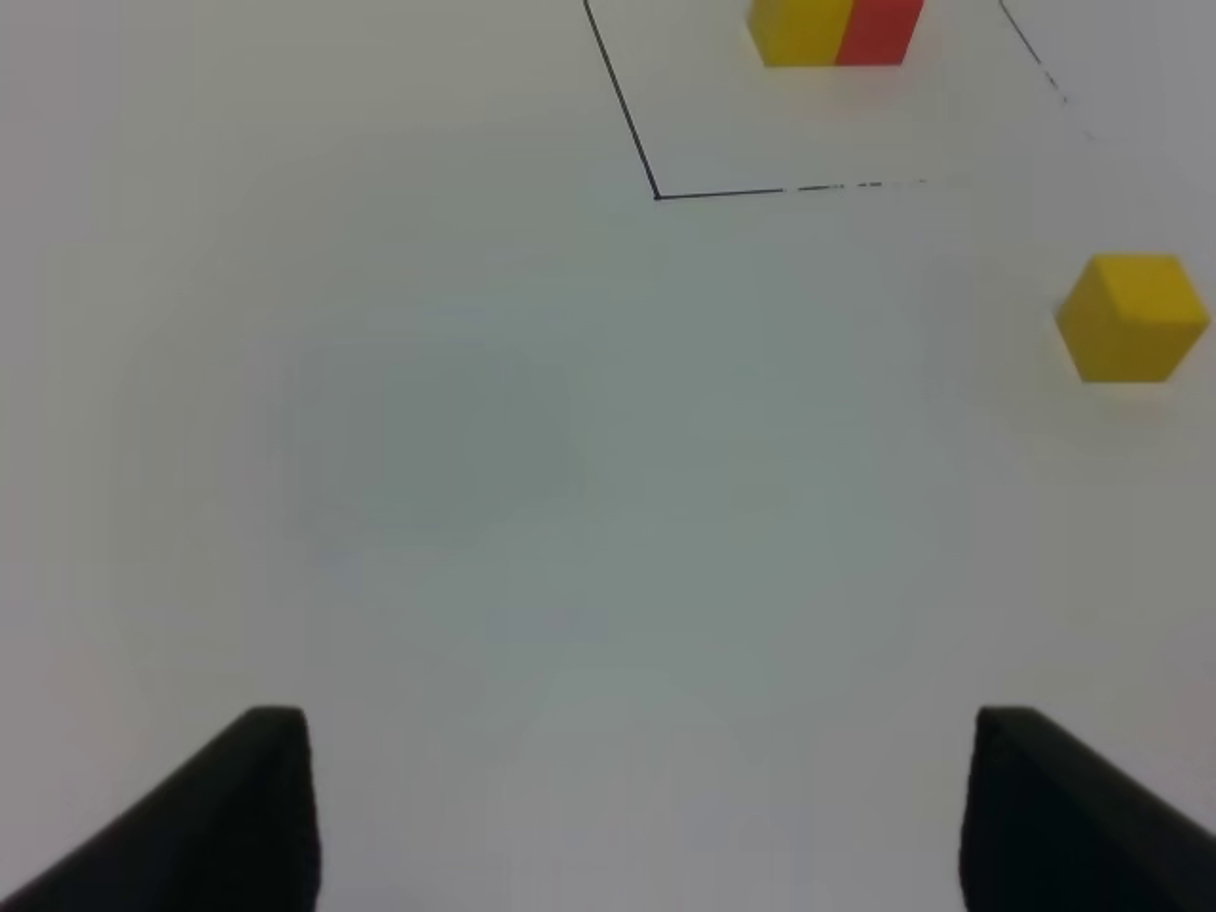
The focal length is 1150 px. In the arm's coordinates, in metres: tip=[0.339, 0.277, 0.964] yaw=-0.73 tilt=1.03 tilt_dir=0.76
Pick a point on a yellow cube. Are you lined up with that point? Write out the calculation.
Yellow cube: at (1133, 314)
Going straight down, the gripper lands: below the image
Offset right in the image ≈ 0.223 m
Offset up in the image ≈ 0.257 m
Image right, in the arm's axes = (cos(yaw), sin(yaw)) = (cos(-0.73), sin(-0.73)) = (0.745, -0.667)
Image up, in the arm's axes = (-sin(yaw), cos(yaw)) = (0.667, 0.745)
Move = offset right × image right + offset up × image up = 0.223 × (0.745, -0.667) + 0.257 × (0.667, 0.745) = (0.338, 0.043) m
Target = tip + move = (0.339, 0.277) + (0.338, 0.043) = (0.677, 0.320) m
Distance to move = √(0.338² + 0.043²) = 0.341 m
Lined up (within 0.02 m)? 0.341 ≥ 0.02, so no
